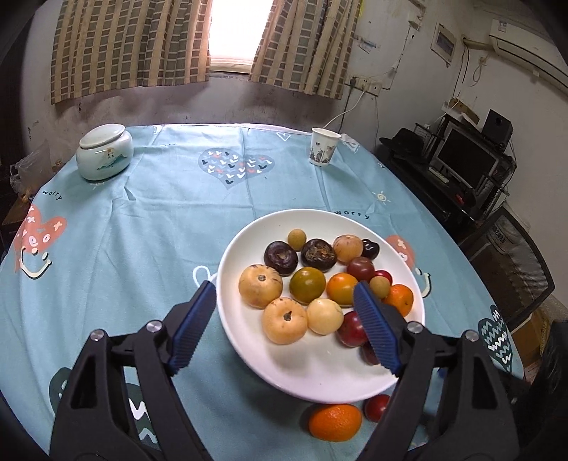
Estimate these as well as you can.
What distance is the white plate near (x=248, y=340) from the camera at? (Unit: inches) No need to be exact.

7

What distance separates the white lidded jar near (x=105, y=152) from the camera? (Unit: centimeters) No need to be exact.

28

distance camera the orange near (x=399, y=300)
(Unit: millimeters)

219

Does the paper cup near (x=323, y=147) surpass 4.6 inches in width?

No.

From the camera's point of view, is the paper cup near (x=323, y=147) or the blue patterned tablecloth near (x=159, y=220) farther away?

paper cup

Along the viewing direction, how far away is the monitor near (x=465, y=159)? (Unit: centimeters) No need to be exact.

101

